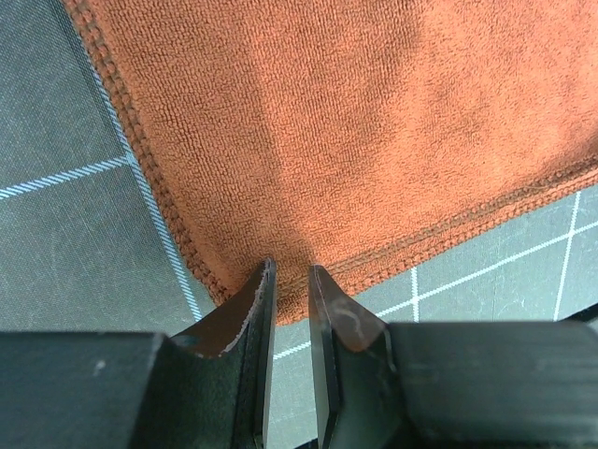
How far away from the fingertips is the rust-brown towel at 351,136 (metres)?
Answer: 0.059 m
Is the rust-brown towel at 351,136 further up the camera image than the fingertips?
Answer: yes
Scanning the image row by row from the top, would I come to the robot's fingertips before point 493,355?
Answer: yes
